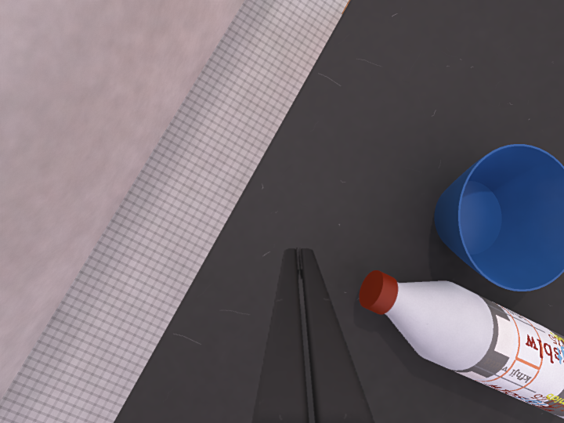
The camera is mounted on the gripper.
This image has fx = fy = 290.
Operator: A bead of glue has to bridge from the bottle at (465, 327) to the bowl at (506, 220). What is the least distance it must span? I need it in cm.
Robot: 1.5
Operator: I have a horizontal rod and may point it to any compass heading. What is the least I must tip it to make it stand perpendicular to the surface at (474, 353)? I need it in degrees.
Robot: 70
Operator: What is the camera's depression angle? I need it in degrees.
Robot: 80
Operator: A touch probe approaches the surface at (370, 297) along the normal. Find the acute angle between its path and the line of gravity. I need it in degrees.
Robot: 90
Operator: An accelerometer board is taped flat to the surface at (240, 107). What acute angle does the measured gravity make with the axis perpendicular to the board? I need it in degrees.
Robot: 0
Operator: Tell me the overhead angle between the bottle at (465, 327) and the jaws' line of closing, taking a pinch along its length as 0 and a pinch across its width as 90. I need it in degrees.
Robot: 26
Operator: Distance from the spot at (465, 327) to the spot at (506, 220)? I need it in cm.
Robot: 13.0
